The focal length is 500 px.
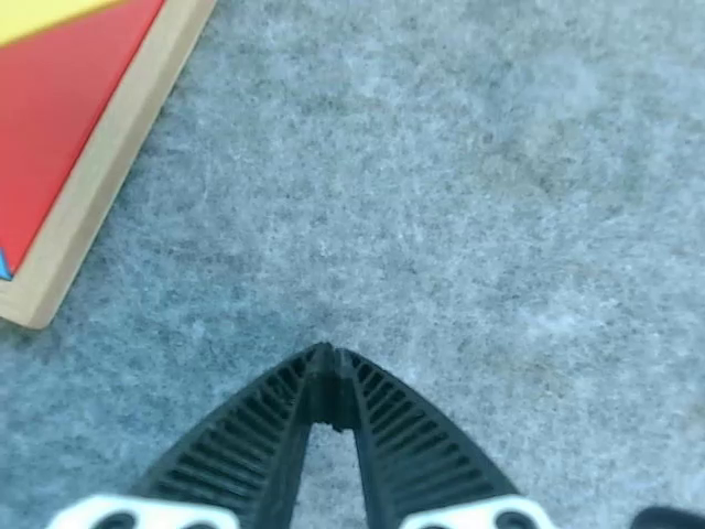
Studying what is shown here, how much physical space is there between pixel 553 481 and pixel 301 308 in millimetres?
82

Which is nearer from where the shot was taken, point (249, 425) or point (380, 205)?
point (249, 425)

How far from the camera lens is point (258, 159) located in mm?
151

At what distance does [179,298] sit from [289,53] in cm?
8.3

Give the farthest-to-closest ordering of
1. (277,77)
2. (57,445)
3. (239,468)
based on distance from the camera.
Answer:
(277,77), (57,445), (239,468)

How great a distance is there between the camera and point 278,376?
110 millimetres

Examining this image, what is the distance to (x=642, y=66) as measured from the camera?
155 mm

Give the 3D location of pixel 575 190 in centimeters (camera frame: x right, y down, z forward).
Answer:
(6.3, -2.2, 14.8)

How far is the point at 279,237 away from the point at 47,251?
63 millimetres

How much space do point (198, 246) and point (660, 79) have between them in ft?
0.49

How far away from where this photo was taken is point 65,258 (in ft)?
0.45

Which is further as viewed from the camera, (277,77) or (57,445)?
(277,77)

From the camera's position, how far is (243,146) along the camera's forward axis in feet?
0.50

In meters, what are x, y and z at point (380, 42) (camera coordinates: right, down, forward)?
(0.006, -0.071, 0.158)

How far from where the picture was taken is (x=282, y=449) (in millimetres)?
90

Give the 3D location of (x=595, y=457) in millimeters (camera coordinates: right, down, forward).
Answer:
(62, 52, 134)

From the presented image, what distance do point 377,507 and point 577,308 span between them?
0.09 metres

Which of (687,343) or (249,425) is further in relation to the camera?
(687,343)

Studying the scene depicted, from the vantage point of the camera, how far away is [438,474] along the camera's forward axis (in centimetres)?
8.6

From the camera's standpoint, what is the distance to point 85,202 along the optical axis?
0.460 ft

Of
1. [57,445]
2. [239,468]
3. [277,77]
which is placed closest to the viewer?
[239,468]

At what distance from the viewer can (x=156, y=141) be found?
152 mm

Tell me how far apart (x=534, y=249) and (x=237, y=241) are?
0.285 feet
